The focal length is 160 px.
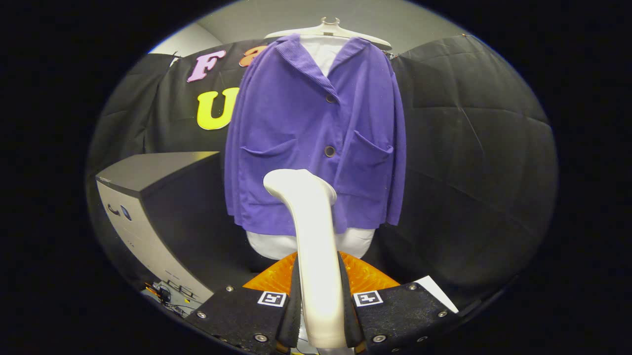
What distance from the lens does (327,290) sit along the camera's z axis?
86 mm

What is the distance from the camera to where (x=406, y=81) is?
2.254 feet

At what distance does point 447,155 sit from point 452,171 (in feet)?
0.276

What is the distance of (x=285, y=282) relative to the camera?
0.290ft

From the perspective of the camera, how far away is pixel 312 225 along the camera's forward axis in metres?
0.132

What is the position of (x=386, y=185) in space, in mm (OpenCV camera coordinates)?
(160, 3, 366)

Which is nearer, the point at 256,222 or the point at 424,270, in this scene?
the point at 256,222

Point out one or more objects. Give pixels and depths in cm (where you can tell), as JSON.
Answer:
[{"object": "grey cabinet-like box", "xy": [148, 197]}, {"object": "purple button-up jacket", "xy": [316, 133], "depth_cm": 31.4}, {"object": "white sheet", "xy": [434, 291]}, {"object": "garment steamer", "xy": [311, 246], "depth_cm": 11.7}, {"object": "white hanger", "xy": [330, 29]}, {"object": "white mannequin torso", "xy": [276, 242], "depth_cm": 37.5}]

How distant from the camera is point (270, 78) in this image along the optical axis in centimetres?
27.4

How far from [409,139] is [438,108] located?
0.936ft

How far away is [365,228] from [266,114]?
387mm

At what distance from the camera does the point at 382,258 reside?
35.55 inches

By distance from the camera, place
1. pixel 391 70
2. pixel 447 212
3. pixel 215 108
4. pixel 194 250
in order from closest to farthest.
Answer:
pixel 194 250, pixel 391 70, pixel 447 212, pixel 215 108

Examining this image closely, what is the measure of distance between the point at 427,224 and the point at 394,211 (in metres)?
0.429

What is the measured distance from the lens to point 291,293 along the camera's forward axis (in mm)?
75

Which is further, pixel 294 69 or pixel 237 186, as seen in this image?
pixel 237 186

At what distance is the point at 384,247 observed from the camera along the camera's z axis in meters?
0.924

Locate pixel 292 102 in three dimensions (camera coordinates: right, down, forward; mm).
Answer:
(-59, -197, 297)
